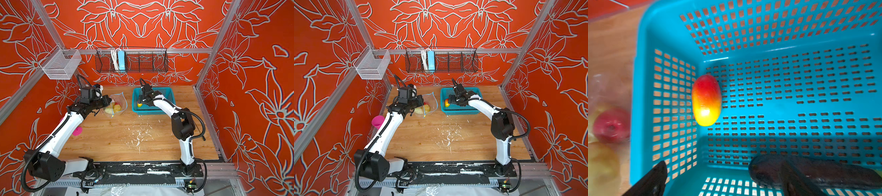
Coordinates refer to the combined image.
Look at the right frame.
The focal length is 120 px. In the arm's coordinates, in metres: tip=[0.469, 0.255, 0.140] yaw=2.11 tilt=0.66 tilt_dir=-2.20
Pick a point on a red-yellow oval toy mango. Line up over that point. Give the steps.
Red-yellow oval toy mango: at (706, 100)
Going straight down, the gripper lands at: (742, 138)
Gap right in the image ≈ -0.046 m
Gap up in the image ≈ 0.058 m
Image right, in the arm's axes = (cos(yaw), sin(yaw)) = (cos(2.11), sin(2.11)) = (-0.513, 0.858)
Image up, in the arm's axes = (-sin(yaw), cos(yaw)) = (-0.858, -0.513)
Move = gap right * image right + gap up * image up = -0.046 * (-0.513, 0.858) + 0.058 * (-0.858, -0.513) = (-0.026, -0.069) m
Goal = tip + move = (0.469, 0.255) + (-0.026, -0.069) = (0.443, 0.186) m
Distance to move = sqrt((-0.026)^2 + (-0.069)^2) = 0.074 m
Lined up already (within 0.02 m)? 0.074 >= 0.02, so no
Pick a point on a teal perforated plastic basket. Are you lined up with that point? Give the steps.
Teal perforated plastic basket: at (741, 29)
Going straight down, the gripper lands at: (742, 138)
Gap right in the image ≈ 0.010 m
Gap up in the image ≈ 0.153 m
Image right, in the arm's axes = (cos(yaw), sin(yaw)) = (cos(2.11), sin(2.11)) = (-0.513, 0.858)
Image up, in the arm's axes = (-sin(yaw), cos(yaw)) = (-0.858, -0.513)
Move = gap right * image right + gap up * image up = 0.010 * (-0.513, 0.858) + 0.153 * (-0.858, -0.513) = (-0.136, -0.070) m
Goal = tip + move = (0.469, 0.255) + (-0.136, -0.070) = (0.333, 0.185) m
Distance to move = sqrt((-0.136)^2 + (-0.070)^2) = 0.153 m
Lined up (within 0.02 m)? 0.153 >= 0.02, so no
